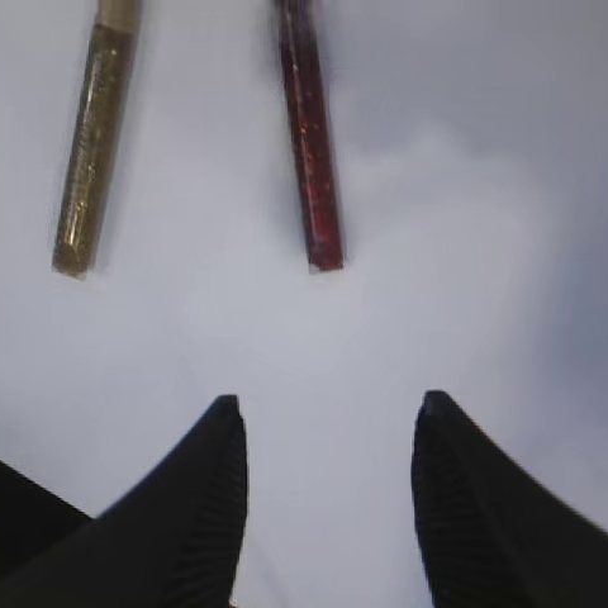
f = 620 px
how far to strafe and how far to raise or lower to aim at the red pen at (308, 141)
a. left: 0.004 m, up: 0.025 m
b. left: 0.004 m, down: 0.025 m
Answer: a. left: 0.004 m, up: 0.025 m
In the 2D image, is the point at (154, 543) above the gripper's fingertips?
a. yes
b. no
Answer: b. no
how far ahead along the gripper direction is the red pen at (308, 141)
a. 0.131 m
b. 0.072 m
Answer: a. 0.131 m
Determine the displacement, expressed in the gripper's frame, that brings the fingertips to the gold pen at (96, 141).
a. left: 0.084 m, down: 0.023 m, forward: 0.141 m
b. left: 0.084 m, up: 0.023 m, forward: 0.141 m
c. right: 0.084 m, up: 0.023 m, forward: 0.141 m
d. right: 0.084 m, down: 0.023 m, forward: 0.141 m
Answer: b. left: 0.084 m, up: 0.023 m, forward: 0.141 m
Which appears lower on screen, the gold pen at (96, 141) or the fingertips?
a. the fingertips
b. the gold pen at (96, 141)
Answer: a. the fingertips
